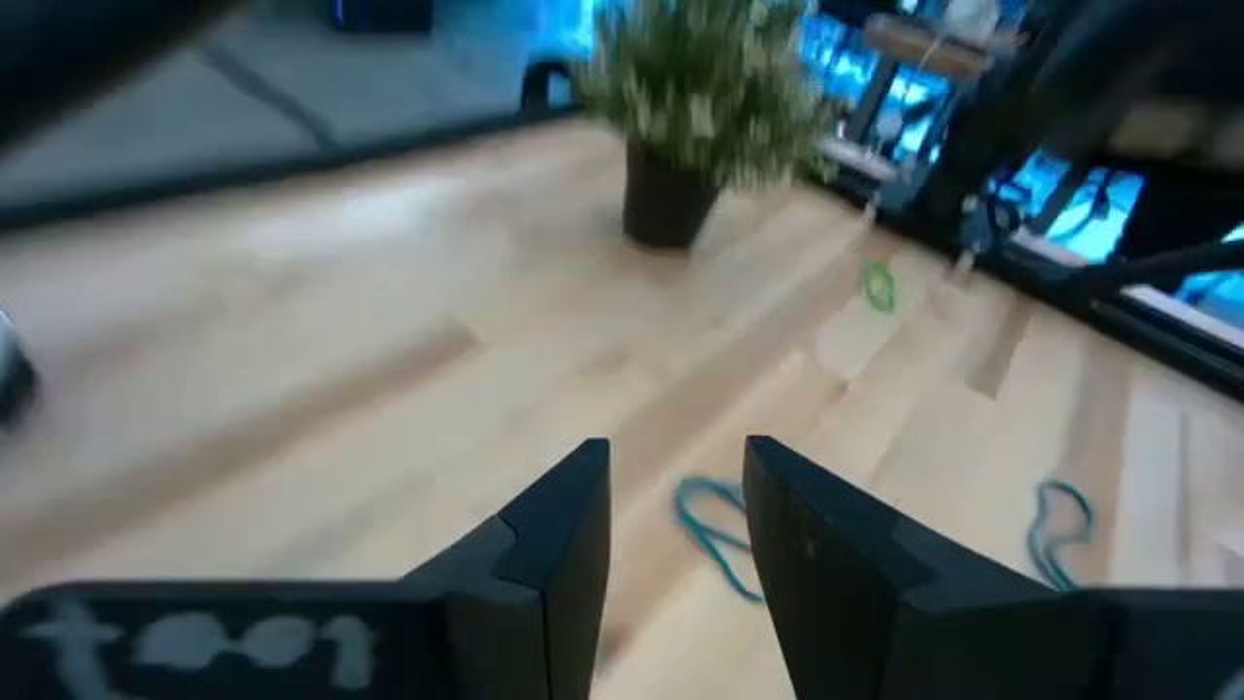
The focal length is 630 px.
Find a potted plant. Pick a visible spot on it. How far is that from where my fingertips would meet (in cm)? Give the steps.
Where the fingertips would meet: pixel (684, 466), depth ≈ 11.0 cm
Potted plant: pixel (692, 76), depth ≈ 39.4 cm
Ahead = object depth - fingertip depth = 39.4 - 11.0 = 28.4 cm
Right of the fingertips ≈ 3.2 cm
Down from the fingertips ≈ -19.4 cm
Total distance = sqrt(ahead^2 + right^2 + down^2) = sqrt(28.4^2 + 3.2^2 + (-19.4)^2) = 34.5 cm
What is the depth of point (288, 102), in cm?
238.8
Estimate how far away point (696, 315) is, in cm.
45.9
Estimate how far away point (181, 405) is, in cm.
30.1
